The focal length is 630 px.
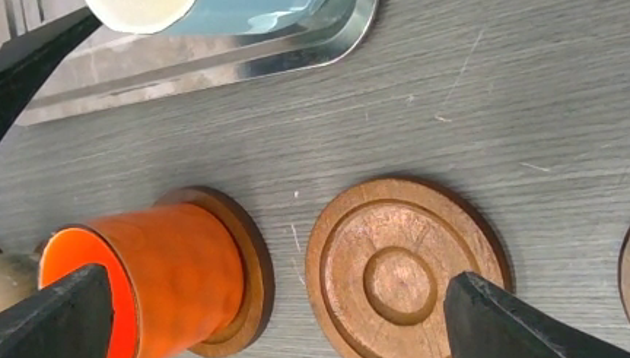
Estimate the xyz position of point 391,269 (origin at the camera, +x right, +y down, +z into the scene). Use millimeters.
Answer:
(38, 46, 318)

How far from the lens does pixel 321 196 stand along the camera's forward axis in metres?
0.344

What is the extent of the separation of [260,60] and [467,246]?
149mm

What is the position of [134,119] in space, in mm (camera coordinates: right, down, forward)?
(-121, -40, 420)

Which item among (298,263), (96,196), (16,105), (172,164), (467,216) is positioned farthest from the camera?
(96,196)

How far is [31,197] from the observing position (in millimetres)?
507

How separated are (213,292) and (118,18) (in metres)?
0.165

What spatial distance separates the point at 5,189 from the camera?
1.733ft

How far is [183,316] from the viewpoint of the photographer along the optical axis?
1.074ft

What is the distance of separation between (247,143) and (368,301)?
0.115 metres

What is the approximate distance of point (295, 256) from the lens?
0.360m

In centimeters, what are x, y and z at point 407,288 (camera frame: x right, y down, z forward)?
(4.6, 5.4, 31.3)

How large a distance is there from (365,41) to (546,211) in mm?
118

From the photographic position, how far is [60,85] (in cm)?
46.2

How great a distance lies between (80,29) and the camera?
284mm

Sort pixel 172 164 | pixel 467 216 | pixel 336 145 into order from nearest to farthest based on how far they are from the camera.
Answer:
pixel 467 216 → pixel 336 145 → pixel 172 164

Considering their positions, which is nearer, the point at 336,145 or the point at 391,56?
the point at 391,56

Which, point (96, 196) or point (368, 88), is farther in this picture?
point (96, 196)

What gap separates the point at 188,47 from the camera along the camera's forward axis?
1.251 feet

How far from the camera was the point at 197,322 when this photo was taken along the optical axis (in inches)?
13.42

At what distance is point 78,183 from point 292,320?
20.9 cm

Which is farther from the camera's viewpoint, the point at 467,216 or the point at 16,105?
the point at 467,216
